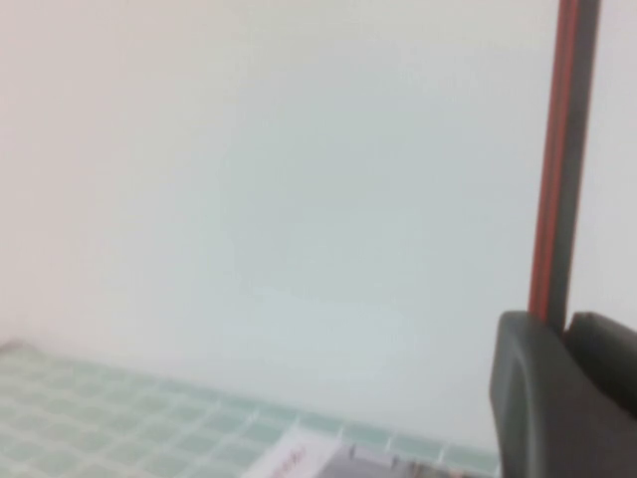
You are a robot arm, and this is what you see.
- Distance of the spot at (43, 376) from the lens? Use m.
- 0.721 meters
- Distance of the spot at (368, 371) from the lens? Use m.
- 0.548 meters
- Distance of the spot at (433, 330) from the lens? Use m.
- 0.506 meters
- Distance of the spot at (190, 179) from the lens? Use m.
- 0.578 meters
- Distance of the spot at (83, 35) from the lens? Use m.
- 0.590 meters
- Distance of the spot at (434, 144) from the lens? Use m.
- 0.467 meters
